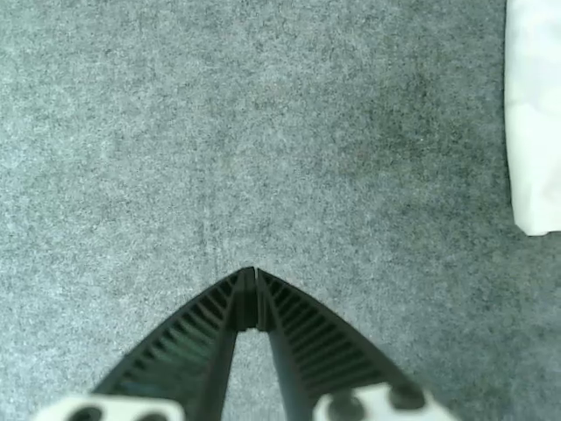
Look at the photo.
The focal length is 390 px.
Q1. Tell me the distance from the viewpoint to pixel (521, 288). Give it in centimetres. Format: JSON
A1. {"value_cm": 25.0}

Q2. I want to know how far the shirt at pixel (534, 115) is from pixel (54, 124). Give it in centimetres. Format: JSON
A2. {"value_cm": 31.3}

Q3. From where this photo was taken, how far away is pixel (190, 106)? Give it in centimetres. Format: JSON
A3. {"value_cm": 26.4}

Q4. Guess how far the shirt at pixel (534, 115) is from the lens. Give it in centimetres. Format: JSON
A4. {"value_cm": 24.5}

